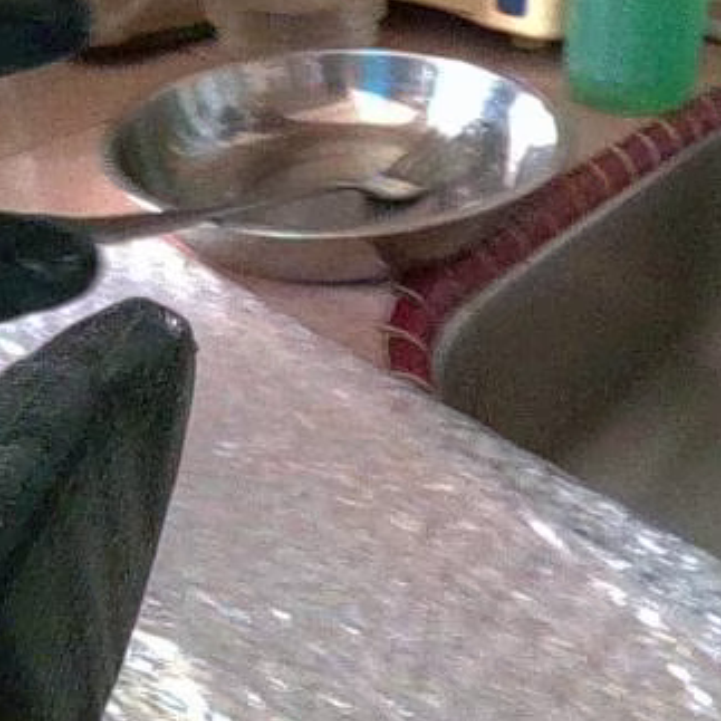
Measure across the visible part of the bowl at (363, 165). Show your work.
True size ≈ 15.1 cm
Edges: (108, 165), (563, 165)
Size in pixels = 563 − 108 = 455 px
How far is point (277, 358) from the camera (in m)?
0.231
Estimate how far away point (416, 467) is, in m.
0.196
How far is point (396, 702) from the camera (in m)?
0.150
